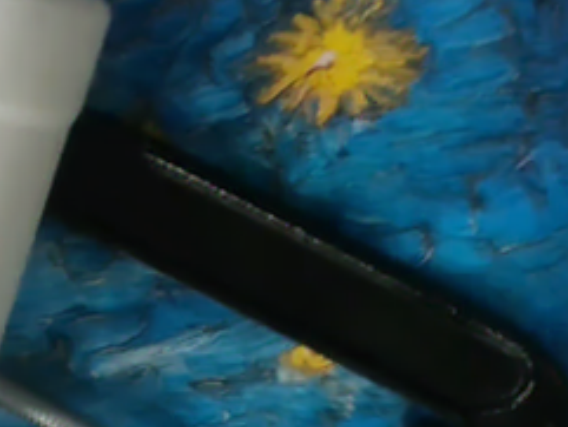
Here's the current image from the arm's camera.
What's the distance from my viewpoint to the spot at (185, 362)? Answer: 16.9 in
I'd like the distance from the camera to the spot at (232, 201). Answer: 15.8 in
What's the depth to the spot at (399, 329)? Answer: 16.0 in
The spot at (229, 248) — depth? Answer: 16.0 in
Camera distance of the spot at (357, 10)? Answer: 15.4 in
Kindly provide the distance between the spot at (229, 248) and the spot at (357, 10). Answer: 3.9 in
how far is it the spot at (399, 329) to the spot at (185, 362) Answer: 3.5 in
